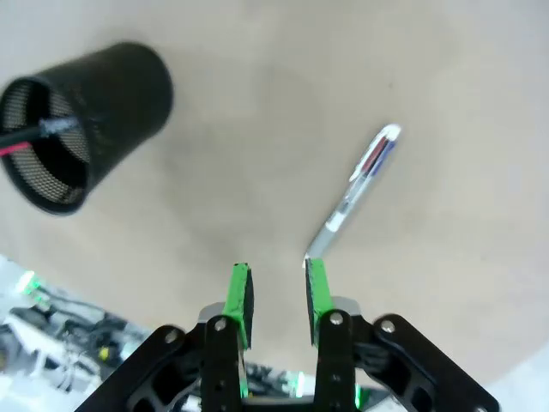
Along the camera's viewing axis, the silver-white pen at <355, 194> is 229 mm out.
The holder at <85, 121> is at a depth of 118 mm.
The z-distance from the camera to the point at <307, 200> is 239 mm.
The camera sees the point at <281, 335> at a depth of 355 mm.
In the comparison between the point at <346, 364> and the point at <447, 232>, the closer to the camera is the point at <346, 364>.
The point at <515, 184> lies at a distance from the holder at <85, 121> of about 298 mm.
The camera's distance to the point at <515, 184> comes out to 203 mm.
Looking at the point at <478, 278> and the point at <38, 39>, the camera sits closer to the point at <38, 39>.
